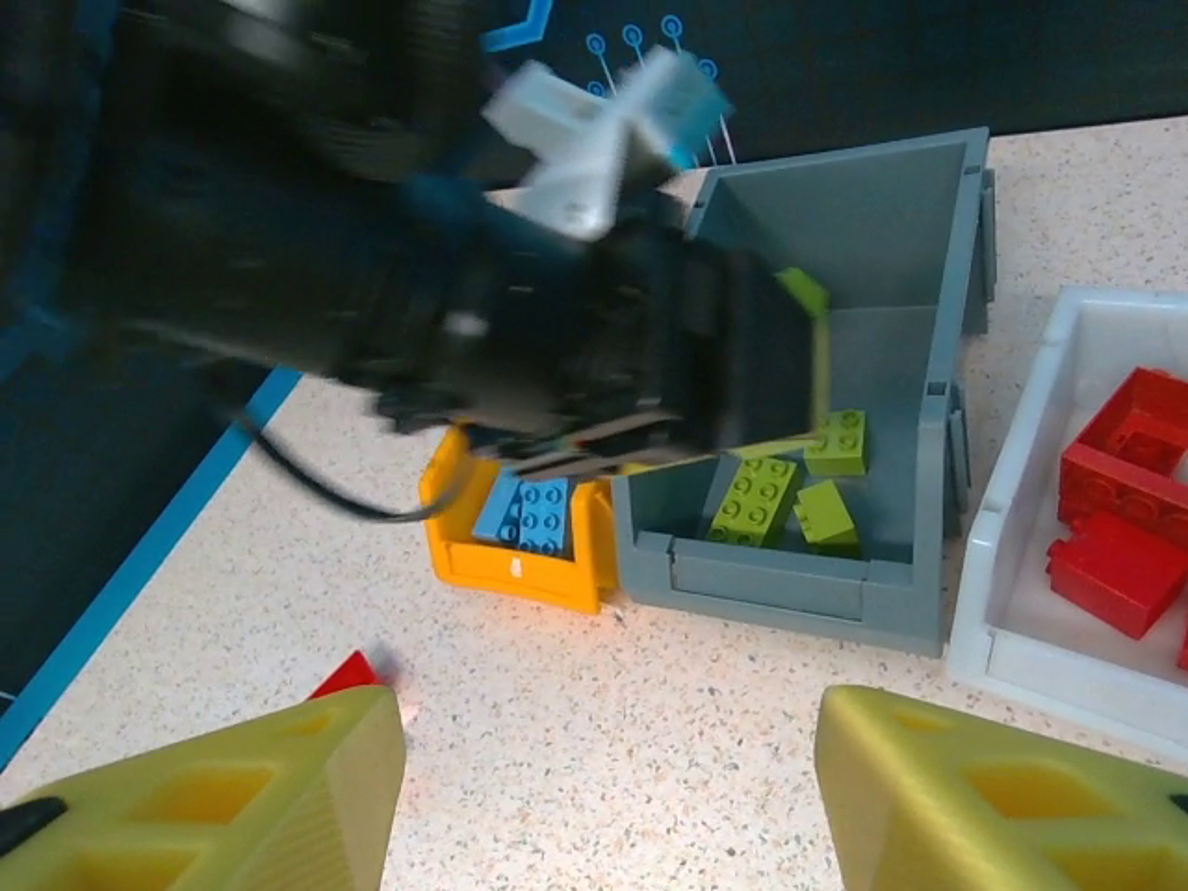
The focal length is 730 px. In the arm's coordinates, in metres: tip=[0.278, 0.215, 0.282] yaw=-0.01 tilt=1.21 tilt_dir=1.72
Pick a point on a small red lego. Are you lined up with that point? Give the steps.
Small red lego: pixel (1116, 570)
Going straight down, the gripper lands: below the picture
Gap right in the picture ≈ 0.127 m
Gap up in the picture ≈ 0.121 m
Picture right, in the arm's axes = (cos(yaw), sin(yaw)) = (cos(-0.01), sin(-0.01)) = (1.000, -0.010)
Picture up, in the arm's axes = (-sin(yaw), cos(yaw)) = (0.010, 1.000)
Move = gap right × picture right + gap up × picture up = 0.127 × (1.000, -0.010) + 0.121 × (0.010, 1.000) = (0.128, 0.120) m
New position = tip + move = (0.278, 0.215) + (0.128, 0.120) = (0.406, 0.335) m
Length of the move = √(0.128² + 0.120²) = 0.175 m
Lined up (within 0.02 m)? 0.175 ≥ 0.02, so no
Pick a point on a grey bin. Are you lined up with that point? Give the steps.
Grey bin: pixel (888, 223)
Going straight down, the gripper lands: below the picture
Gap right in the picture ≈ 0.098 m
Gap up in the picture ≈ 0.338 m
Picture right, in the arm's axes = (cos(yaw), sin(yaw)) = (cos(-0.01), sin(-0.01)) = (1.000, -0.010)
Picture up, in the arm's axes = (-sin(yaw), cos(yaw)) = (0.010, 1.000)
Move = gap right × picture right + gap up × picture up = 0.098 × (1.000, -0.010) + 0.338 × (0.010, 1.000) = (0.101, 0.337) m
New position = tip + move = (0.278, 0.215) + (0.101, 0.337) = (0.379, 0.552) m
Length of the move = √(0.101² + 0.337²) = 0.352 m
Lined up (within 0.02 m)? 0.352 ≥ 0.02, so no
